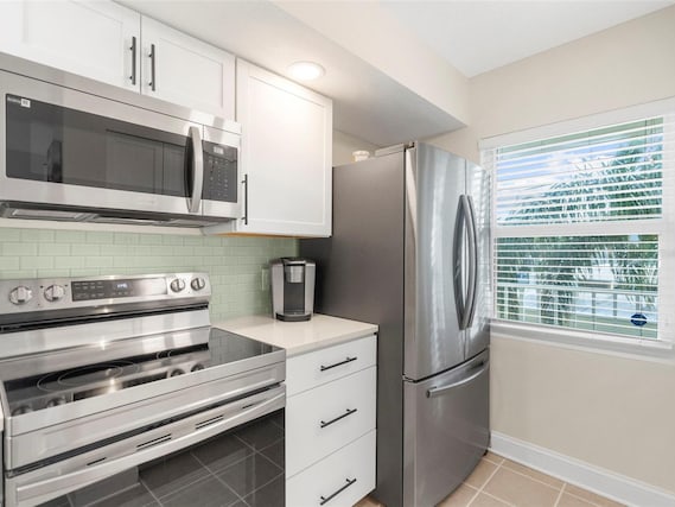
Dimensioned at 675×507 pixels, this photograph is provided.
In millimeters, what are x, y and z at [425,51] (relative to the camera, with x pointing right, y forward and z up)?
(507, 2111, 1174)

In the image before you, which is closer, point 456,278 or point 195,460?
point 195,460

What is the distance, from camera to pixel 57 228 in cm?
138

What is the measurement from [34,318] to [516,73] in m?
2.87

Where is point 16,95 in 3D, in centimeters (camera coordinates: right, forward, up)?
(-95, 102, 47)

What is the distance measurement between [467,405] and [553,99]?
1884 millimetres

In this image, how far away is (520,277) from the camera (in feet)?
7.82

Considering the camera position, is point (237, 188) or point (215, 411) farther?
point (237, 188)

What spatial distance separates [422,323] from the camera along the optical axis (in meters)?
1.77

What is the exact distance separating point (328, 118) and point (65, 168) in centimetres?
133

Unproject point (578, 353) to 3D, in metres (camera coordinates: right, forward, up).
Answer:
(1.38, 2.12, -0.57)

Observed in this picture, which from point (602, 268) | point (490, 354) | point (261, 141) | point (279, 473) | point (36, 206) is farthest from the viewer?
point (490, 354)

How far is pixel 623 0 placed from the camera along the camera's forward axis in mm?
1813

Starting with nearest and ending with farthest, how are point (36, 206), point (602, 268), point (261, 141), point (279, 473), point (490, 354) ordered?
point (36, 206), point (279, 473), point (261, 141), point (602, 268), point (490, 354)

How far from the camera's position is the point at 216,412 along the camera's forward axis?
3.83ft

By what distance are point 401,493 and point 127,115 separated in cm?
202

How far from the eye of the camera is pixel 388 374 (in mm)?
1845

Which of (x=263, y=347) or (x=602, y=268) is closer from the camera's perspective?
(x=263, y=347)

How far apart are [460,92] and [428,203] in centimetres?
115

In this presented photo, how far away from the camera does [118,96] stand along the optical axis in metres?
1.22

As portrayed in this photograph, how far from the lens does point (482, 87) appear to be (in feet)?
8.22

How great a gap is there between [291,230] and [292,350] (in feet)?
2.15

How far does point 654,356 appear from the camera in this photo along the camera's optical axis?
6.24ft
